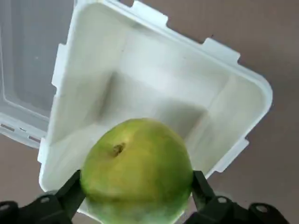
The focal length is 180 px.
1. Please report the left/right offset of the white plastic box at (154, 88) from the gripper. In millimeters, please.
11 mm right
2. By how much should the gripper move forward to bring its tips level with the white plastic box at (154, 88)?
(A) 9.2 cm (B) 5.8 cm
(A) 9.2 cm
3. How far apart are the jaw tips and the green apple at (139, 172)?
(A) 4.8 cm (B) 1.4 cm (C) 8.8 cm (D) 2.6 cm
(A) 4.8 cm
